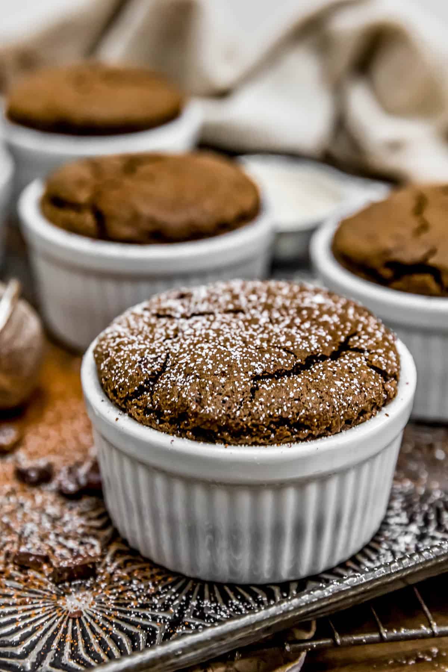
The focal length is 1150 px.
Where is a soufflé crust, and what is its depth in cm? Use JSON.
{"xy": [247, 363], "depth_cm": 31.6}
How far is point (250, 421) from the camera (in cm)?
30.3
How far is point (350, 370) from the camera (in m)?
0.317
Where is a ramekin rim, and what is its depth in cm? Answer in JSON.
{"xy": [250, 451], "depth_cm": 30.0}
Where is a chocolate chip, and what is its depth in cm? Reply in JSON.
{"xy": [74, 570], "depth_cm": 32.6}
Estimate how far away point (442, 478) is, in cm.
36.6
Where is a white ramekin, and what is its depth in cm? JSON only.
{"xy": [248, 492], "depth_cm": 30.7}
